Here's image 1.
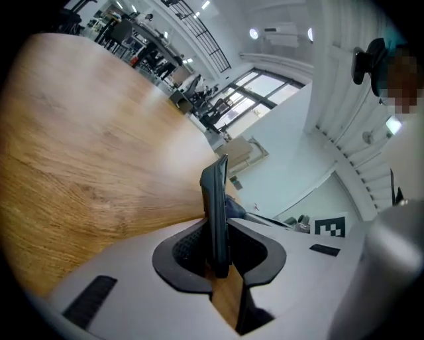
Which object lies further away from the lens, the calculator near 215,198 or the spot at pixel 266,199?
The spot at pixel 266,199.

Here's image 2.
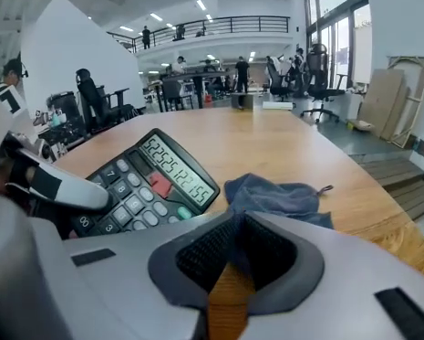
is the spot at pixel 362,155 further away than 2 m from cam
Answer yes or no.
No.

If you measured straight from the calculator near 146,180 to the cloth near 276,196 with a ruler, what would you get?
About 0.15 m.

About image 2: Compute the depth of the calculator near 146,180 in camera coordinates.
About 0.15 m.

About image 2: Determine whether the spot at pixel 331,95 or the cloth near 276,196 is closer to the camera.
The cloth near 276,196.

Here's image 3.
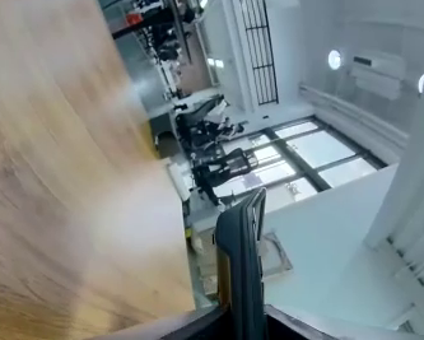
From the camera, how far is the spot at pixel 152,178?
About 0.57 m.

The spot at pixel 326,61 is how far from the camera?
About 5.38 m.

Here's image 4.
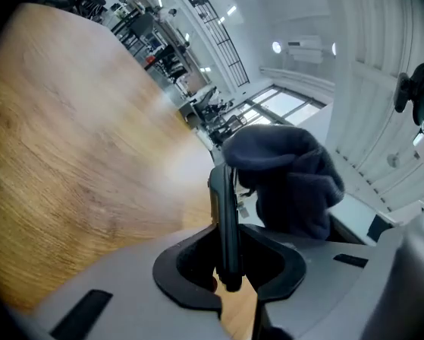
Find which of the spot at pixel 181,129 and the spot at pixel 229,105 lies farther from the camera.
The spot at pixel 229,105.

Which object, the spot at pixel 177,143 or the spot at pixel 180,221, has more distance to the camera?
The spot at pixel 177,143.

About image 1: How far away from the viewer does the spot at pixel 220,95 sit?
About 4.52 m.

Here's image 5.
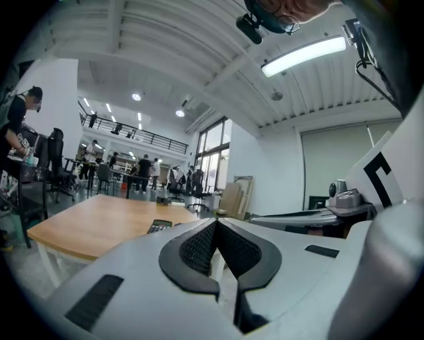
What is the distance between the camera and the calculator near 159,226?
About 0.52 m.

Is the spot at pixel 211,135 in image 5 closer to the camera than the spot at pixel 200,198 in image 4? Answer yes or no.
No.

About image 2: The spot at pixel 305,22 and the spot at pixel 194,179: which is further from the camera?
The spot at pixel 305,22.

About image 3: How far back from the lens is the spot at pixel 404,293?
About 1.40 m.

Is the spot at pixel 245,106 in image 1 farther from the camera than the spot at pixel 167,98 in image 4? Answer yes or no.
Yes.

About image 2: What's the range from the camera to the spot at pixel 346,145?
About 1.07 m.

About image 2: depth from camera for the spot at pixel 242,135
About 0.39 m.

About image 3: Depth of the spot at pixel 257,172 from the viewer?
About 4.56 m.

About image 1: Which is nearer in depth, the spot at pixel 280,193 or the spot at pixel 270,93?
The spot at pixel 280,193.

